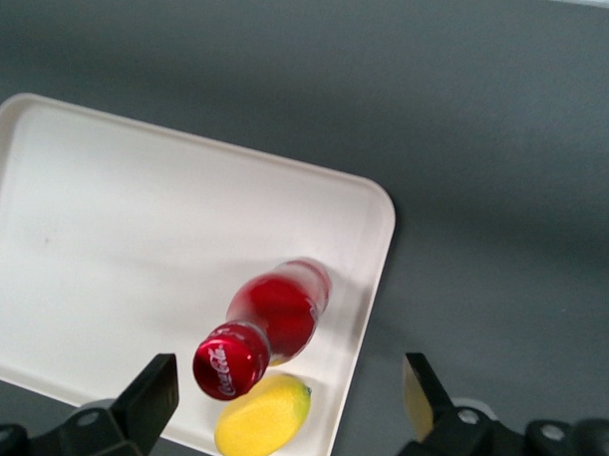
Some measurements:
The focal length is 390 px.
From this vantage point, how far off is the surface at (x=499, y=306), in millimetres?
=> 311 millimetres
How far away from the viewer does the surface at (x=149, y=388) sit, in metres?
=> 0.116 metres
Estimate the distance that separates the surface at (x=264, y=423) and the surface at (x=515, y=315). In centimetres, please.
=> 21.9 centimetres
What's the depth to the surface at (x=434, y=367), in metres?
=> 0.319 metres
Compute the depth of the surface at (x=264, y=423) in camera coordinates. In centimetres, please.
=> 29.2 centimetres
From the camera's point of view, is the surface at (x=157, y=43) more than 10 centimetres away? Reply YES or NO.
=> YES
